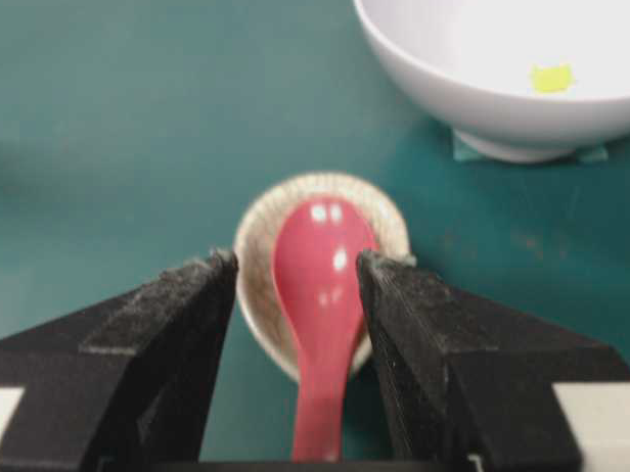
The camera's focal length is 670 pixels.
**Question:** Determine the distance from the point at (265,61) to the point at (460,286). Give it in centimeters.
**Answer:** 17.6cm

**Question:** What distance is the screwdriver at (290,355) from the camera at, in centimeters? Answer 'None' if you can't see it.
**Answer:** None

